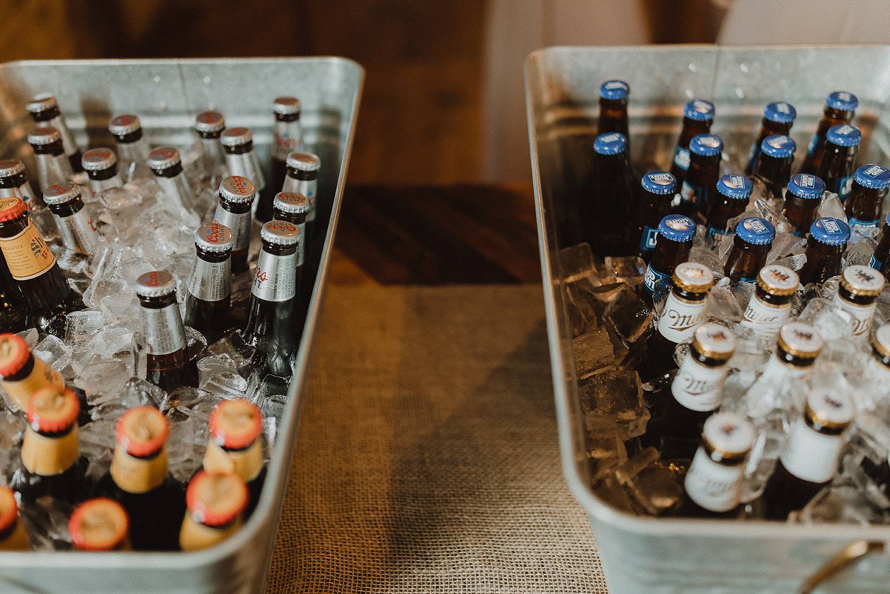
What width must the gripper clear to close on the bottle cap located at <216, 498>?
0.029m.
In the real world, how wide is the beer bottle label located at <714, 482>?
0.032m.
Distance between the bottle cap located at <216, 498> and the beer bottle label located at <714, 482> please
0.253m.
